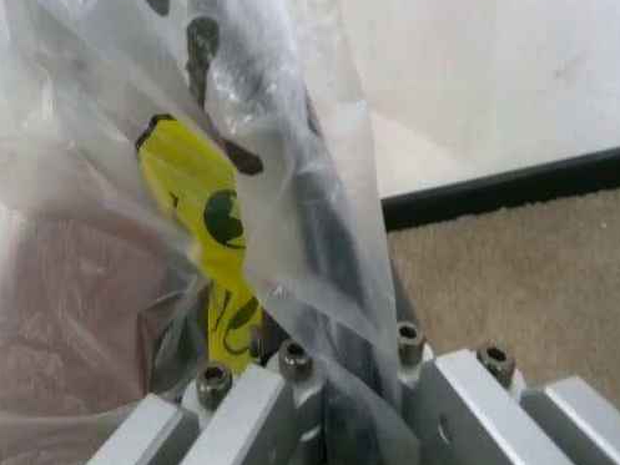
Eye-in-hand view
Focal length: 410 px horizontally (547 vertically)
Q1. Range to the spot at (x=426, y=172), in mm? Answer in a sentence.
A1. The distance between the lens and the spot at (x=426, y=172) is 563mm.

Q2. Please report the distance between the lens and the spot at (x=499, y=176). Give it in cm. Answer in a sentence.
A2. The camera is separated from the spot at (x=499, y=176) by 56.5cm.

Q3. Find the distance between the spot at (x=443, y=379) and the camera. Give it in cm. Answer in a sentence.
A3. From the lens, the spot at (x=443, y=379) is about 8.2cm away.

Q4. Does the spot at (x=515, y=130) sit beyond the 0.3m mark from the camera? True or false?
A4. True.

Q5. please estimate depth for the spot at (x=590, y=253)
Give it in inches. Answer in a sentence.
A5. Seen from the camera, the spot at (x=590, y=253) lies at a depth of 21.0in.

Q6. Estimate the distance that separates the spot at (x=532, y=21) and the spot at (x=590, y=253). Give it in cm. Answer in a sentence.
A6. A straight line from the spot at (x=532, y=21) to the spot at (x=590, y=253) would be 23.6cm long.

